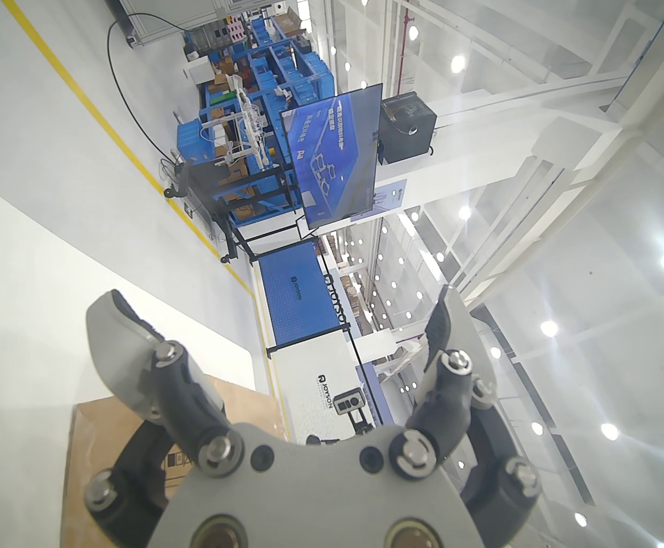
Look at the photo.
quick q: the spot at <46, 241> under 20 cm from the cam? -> No
